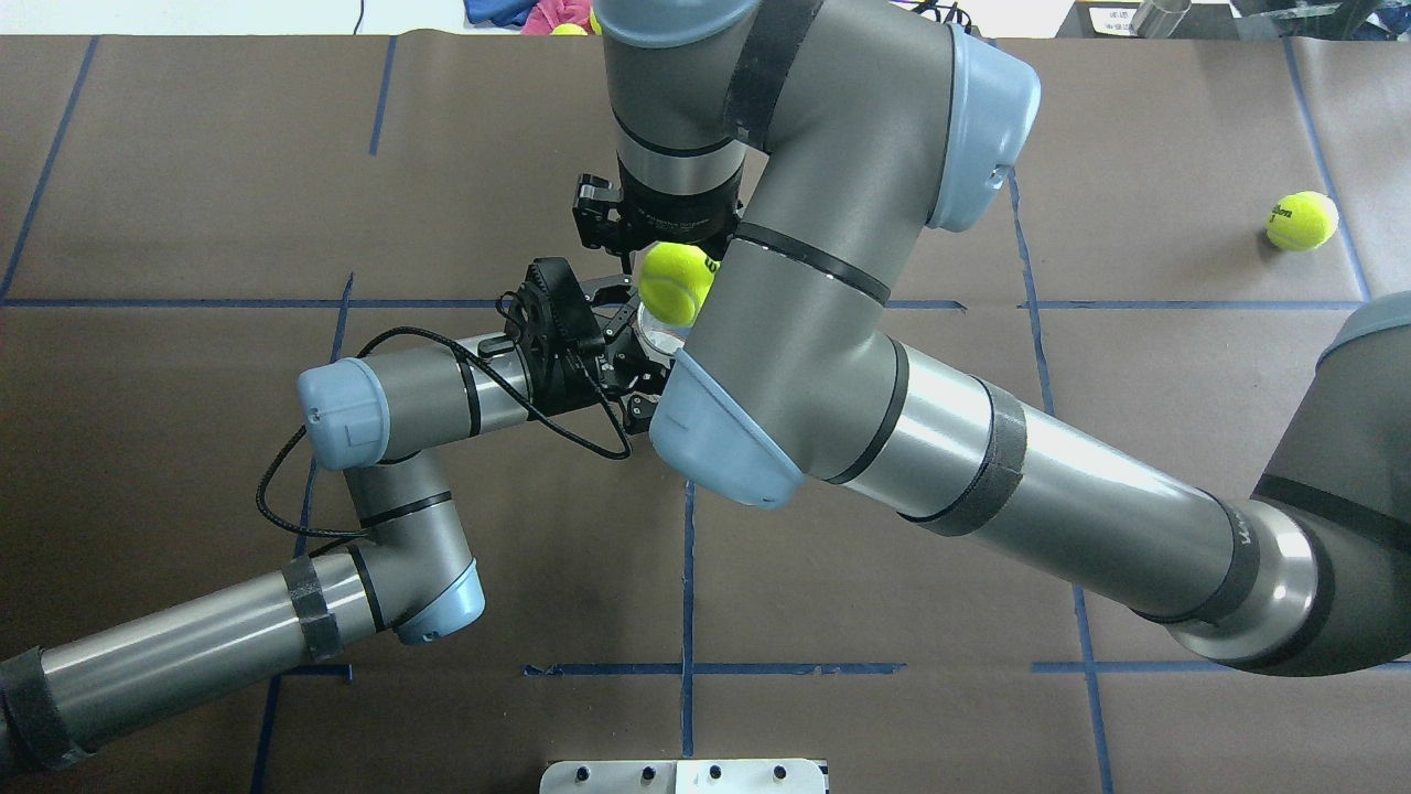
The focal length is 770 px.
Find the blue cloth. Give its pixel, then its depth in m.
(513, 13), 1.172 m
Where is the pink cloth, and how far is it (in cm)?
(549, 14), 115.9 cm
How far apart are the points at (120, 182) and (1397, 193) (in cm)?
157.2
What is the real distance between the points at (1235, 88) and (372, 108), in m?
1.127
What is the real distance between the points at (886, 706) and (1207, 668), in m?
0.323
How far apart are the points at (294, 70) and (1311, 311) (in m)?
1.301
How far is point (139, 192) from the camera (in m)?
0.939
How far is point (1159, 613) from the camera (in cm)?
41.8
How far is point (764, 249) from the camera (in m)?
0.321
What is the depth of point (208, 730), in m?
0.731
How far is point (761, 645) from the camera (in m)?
0.765
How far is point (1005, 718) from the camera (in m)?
0.741
